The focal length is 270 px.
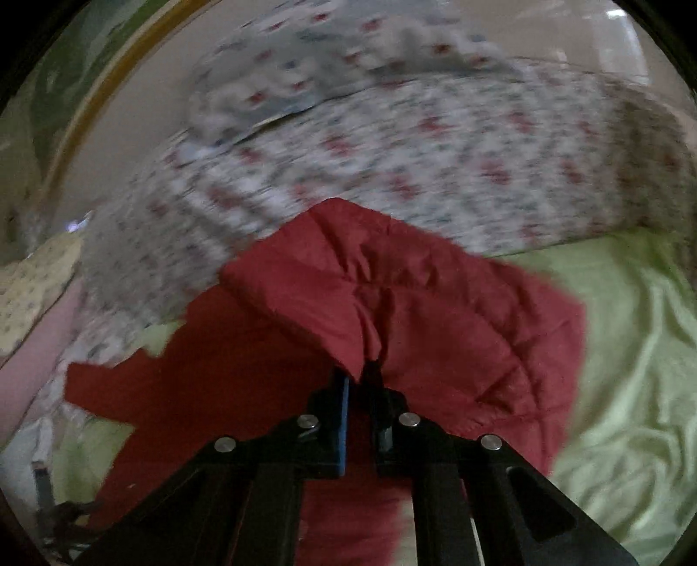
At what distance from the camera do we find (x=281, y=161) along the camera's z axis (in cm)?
35.8

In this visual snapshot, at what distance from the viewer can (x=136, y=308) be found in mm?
559

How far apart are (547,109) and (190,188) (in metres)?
0.605

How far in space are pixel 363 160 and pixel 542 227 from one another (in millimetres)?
301

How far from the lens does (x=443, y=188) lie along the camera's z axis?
1.173 feet

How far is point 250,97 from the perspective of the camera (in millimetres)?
302

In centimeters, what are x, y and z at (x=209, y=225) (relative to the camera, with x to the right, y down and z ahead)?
(-24.5, -12.3, 39.7)

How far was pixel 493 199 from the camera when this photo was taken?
34.8 centimetres

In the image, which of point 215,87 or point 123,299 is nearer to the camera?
point 215,87

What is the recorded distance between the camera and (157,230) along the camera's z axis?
15.89 inches

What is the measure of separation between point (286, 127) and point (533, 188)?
39.8 cm

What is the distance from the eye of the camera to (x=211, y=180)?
1.169 ft

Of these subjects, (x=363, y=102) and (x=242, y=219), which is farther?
(x=242, y=219)

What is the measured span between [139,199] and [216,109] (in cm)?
23.5

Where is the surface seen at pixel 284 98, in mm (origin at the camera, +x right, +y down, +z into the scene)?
(-105, -305, 316)

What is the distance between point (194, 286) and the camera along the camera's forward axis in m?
0.483

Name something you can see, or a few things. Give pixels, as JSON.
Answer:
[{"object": "jacket", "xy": [349, 296]}]

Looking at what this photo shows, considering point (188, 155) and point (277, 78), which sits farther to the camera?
point (188, 155)
